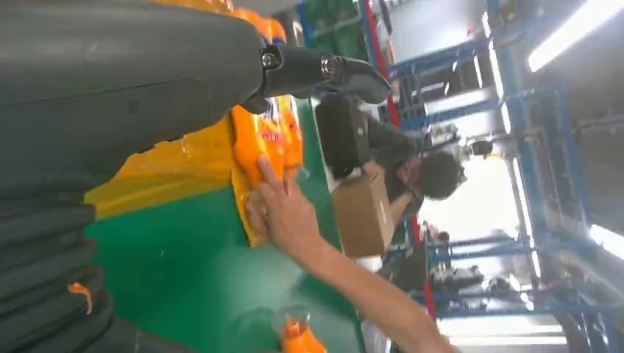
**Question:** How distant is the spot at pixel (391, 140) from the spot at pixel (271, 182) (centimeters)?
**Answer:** That's roughly 109.6 cm.

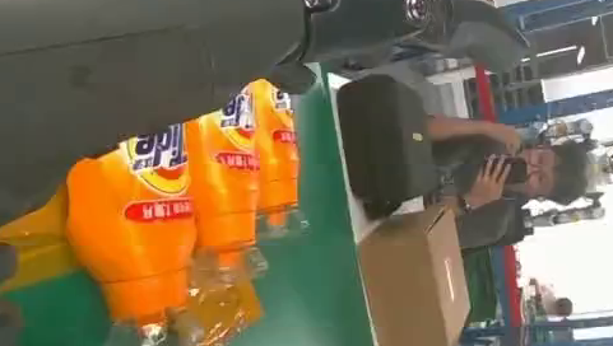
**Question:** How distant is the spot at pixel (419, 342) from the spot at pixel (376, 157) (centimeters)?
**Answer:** That's roughly 31.2 cm.

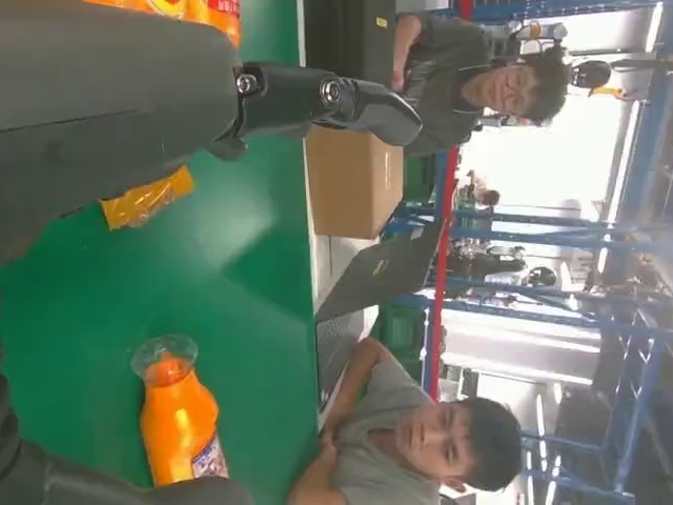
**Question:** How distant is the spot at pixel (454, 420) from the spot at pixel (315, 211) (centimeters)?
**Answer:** That's roughly 47.9 cm.

